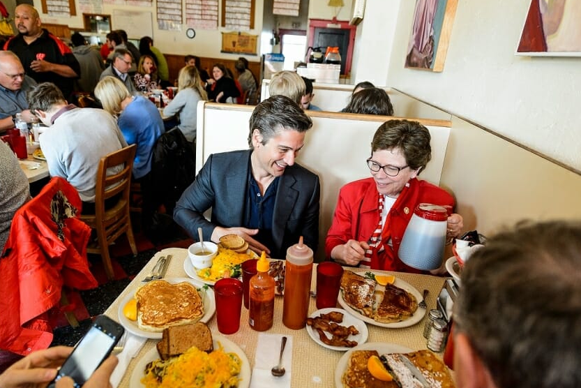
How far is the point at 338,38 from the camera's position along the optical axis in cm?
773

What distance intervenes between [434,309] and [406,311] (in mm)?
88

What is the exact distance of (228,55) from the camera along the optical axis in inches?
345

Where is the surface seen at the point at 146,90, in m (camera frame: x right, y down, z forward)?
(-2.26, -1.62, 5.60)

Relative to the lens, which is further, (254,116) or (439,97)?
(439,97)

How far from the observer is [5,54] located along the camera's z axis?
2973 millimetres

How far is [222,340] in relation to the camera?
3.24ft

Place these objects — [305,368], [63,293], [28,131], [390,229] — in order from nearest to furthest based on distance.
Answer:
1. [305,368]
2. [390,229]
3. [63,293]
4. [28,131]

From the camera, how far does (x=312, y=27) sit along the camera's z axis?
7.71 meters

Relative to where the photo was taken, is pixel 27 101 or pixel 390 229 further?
pixel 27 101

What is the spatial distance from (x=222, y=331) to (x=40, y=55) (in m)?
4.18

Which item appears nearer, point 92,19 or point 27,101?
point 27,101

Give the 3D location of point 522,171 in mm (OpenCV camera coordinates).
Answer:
(829, -79, 1338)

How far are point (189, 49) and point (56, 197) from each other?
7985 millimetres

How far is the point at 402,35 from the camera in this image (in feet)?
12.4

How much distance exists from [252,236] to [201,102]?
32.7 inches

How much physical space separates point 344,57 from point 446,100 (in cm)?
606

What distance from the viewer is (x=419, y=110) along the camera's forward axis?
274cm

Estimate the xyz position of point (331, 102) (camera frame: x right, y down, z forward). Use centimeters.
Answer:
(45, -99, 402)

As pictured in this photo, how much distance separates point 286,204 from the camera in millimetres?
1805

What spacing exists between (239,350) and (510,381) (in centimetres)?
67

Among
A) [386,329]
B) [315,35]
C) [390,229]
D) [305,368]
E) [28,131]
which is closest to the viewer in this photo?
[305,368]

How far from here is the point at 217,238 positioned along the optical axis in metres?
1.64
